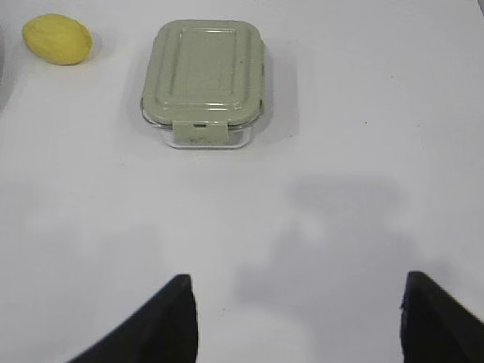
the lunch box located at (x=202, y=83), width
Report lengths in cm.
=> 10.8 centimeters.
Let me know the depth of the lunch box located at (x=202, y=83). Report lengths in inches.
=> 16.4 inches.
